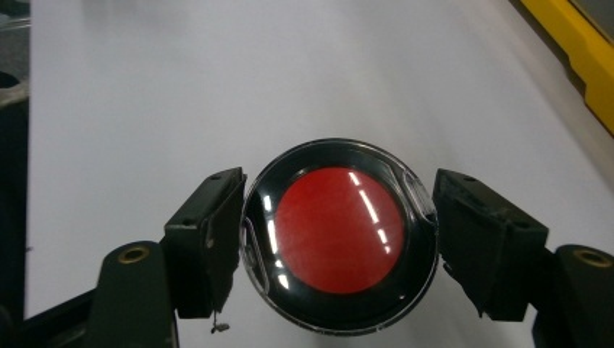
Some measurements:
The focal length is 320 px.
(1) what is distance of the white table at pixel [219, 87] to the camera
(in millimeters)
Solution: 213 millimetres
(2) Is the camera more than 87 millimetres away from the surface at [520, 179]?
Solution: Yes
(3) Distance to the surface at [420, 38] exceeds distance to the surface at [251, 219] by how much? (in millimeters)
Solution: 149 millimetres
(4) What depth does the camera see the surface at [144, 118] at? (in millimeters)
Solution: 202 millimetres
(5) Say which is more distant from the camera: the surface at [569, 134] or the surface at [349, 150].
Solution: The surface at [569, 134]
